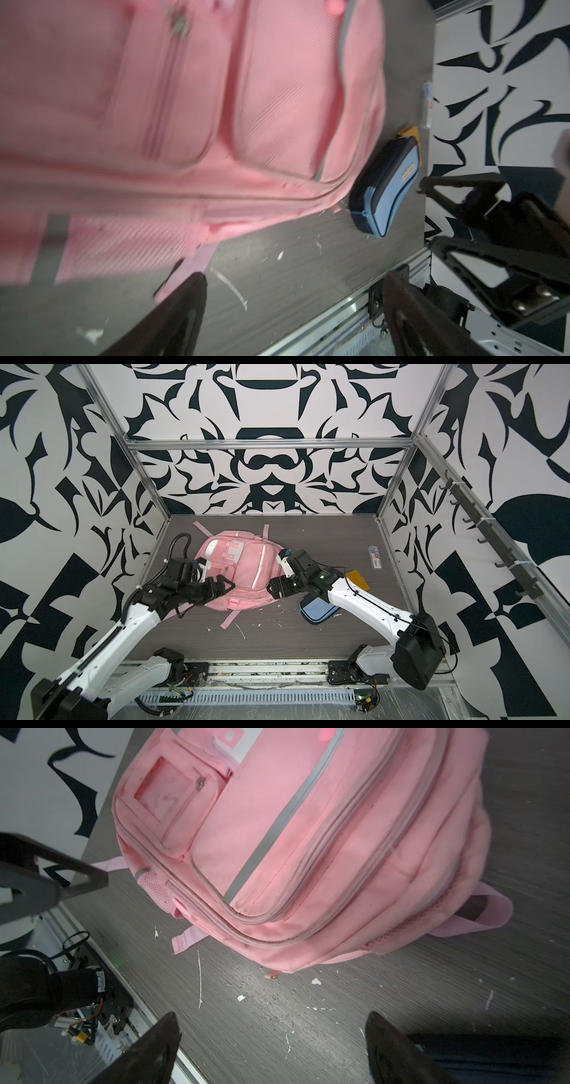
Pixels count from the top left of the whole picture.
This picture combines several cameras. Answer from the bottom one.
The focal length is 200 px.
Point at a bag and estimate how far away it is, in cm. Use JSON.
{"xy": [308, 835], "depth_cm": 15.1}
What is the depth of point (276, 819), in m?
0.174
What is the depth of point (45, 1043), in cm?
42.7
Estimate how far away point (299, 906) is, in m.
0.160
